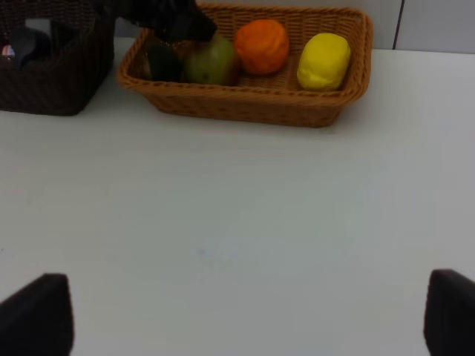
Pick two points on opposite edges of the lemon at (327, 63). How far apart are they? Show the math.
Real size ≈ 5.7 cm
Edges: (301, 57), (347, 68)
Apparent size = √((347 − 301)² + (68 − 57)²) = 47 px
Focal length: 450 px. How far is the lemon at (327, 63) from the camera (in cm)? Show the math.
Depth = focal length × real size ÷ apparent size = 450 × 5.7 ÷ 47 = 54.6 cm
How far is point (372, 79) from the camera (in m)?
0.604
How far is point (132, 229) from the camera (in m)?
0.470
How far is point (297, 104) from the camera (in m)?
0.486
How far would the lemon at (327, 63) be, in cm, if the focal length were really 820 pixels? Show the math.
Depth = focal length × real size ÷ apparent size = 820 × 5.7 ÷ 47 = 99.4 cm
